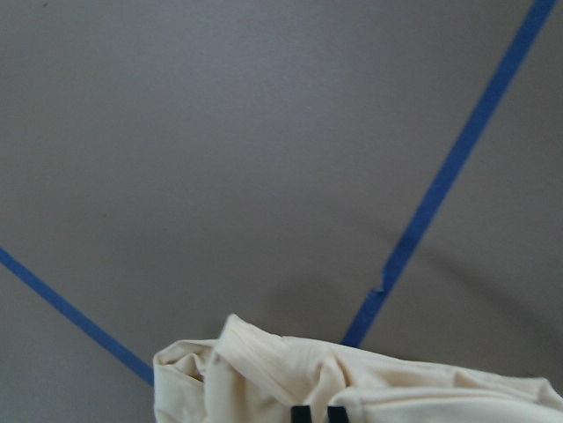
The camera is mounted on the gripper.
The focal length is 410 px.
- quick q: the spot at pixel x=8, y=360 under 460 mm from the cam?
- yes
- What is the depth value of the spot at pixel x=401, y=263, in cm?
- 23.0 cm
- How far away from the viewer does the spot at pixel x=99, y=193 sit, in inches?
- 11.6 in
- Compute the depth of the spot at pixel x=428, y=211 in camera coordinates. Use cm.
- 22.8 cm
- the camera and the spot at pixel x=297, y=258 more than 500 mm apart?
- no
